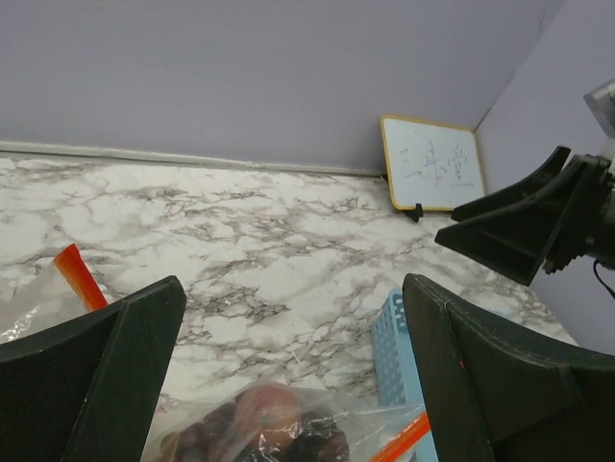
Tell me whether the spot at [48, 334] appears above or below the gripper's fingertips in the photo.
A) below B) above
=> A
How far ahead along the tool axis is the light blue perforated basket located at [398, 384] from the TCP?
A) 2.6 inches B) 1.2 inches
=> A
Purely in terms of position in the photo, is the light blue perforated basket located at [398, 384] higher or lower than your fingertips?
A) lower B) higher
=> A
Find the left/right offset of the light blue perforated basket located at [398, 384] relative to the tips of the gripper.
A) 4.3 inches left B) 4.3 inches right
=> B
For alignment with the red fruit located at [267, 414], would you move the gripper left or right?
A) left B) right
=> A
